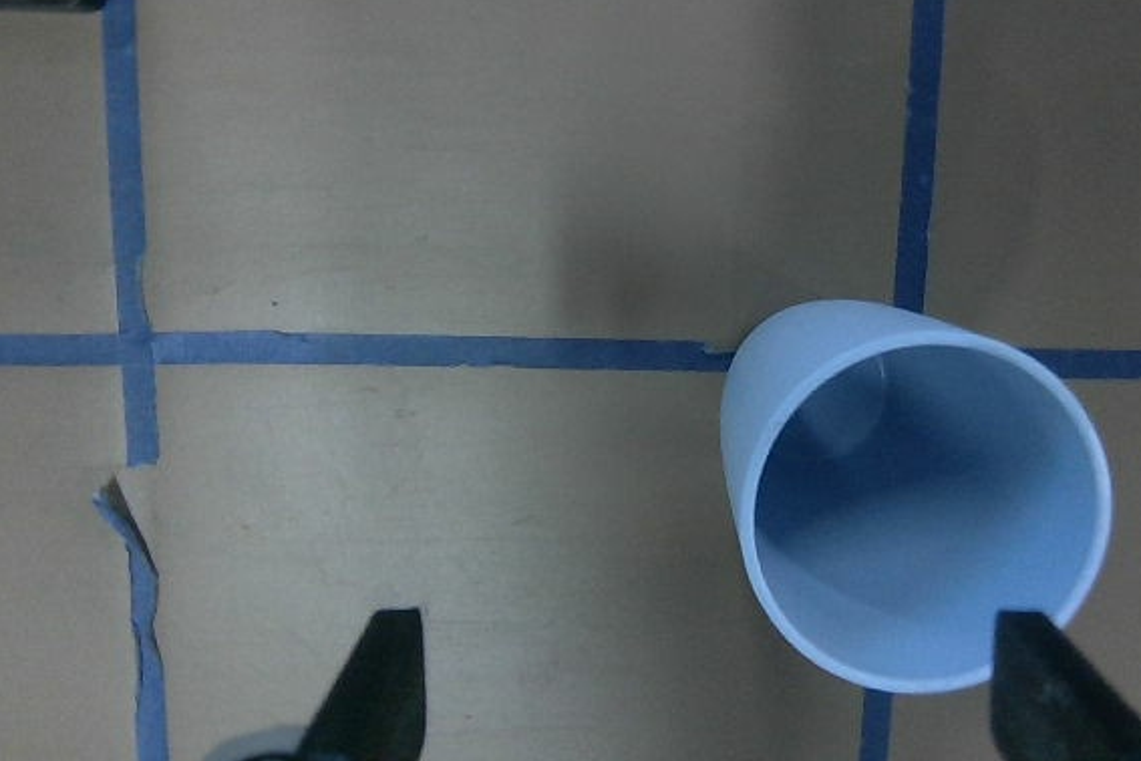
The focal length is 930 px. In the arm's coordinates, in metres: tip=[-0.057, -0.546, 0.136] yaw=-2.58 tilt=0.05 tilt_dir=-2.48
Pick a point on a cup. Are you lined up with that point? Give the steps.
Cup: pixel (920, 484)
Going straight down, the gripper lands at: (649, 429)
Gap right in the picture ≈ 0.077 m
Gap up in the picture ≈ -0.011 m
Picture right, in the arm's axes = (cos(yaw), sin(yaw)) = (cos(-2.58), sin(-2.58)) = (-0.846, -0.533)
Picture up, in the arm's axes = (-sin(yaw), cos(yaw)) = (0.533, -0.846)
Move = gap right * picture right + gap up * picture up = 0.077 * (-0.846, -0.533) + (-0.011) * (0.533, -0.846) = (-0.071, -0.032) m
Target = tip + move = (-0.057, -0.546) + (-0.071, -0.032) = (-0.128, -0.578) m
Length of the move = sqrt((-0.071)^2 + (-0.032)^2) = 0.078 m
Lined up (within 0.02 m)? 0.078 >= 0.02, so no
